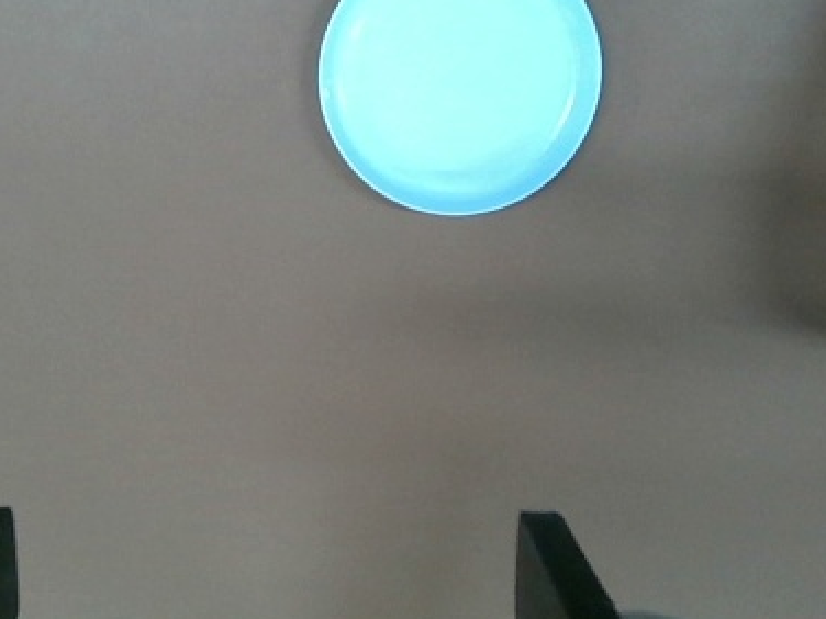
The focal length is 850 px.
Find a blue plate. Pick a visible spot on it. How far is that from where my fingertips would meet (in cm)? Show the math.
Where the fingertips would meet: pixel (265, 559), depth ≈ 16.4 cm
Blue plate: pixel (460, 47), depth ≈ 56.7 cm
Ahead = object depth - fingertip depth = 56.7 - 16.4 = 40.3 cm
Right of the fingertips ≈ 10.4 cm
Down from the fingertips ≈ -18.9 cm
Straight-line distance = sqrt(ahead^2 + right^2 + down^2) = sqrt(40.3^2 + 10.4^2 + (-18.9)^2) = 45.7 cm
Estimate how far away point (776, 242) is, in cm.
58.9
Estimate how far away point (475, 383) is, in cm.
62.3
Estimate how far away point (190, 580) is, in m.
0.67
